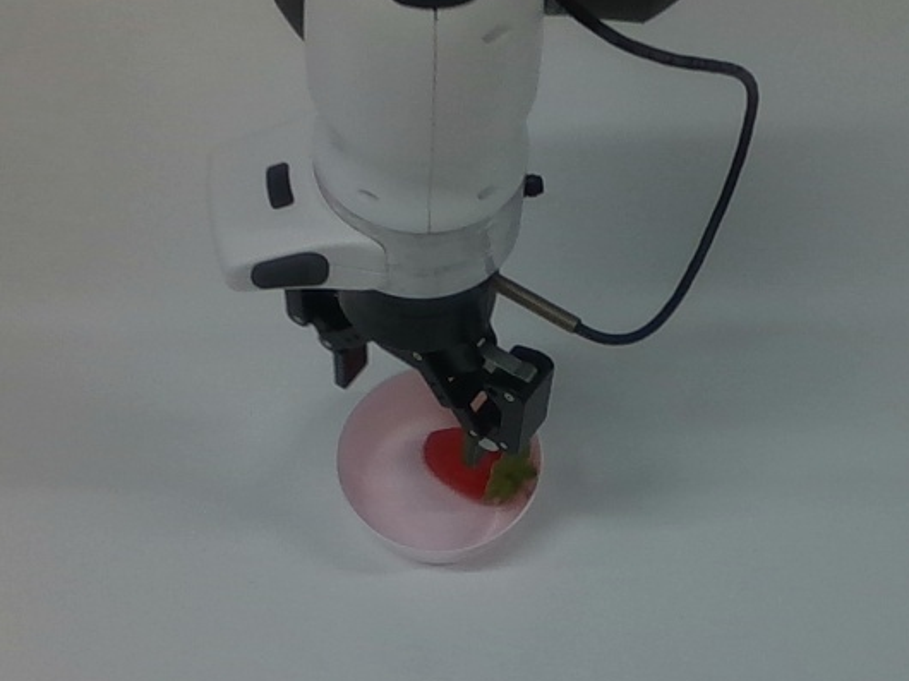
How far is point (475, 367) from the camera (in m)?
0.71
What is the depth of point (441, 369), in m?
0.72
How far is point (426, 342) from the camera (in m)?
0.68
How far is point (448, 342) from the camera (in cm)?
68.1
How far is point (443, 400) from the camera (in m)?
0.74
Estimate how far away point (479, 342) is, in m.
0.70
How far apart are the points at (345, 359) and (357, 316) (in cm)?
11.4
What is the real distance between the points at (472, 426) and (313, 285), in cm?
15.0
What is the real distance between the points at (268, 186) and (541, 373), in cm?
16.1
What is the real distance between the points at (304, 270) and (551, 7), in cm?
14.6
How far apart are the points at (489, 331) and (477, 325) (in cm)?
2.1
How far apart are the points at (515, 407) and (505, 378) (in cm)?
1.4
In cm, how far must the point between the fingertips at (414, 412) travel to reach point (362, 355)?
4.0
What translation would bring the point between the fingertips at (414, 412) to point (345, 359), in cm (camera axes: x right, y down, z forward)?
-3.4, -2.7, -2.0
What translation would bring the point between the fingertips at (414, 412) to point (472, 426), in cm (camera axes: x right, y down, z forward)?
3.4, 0.9, -5.7
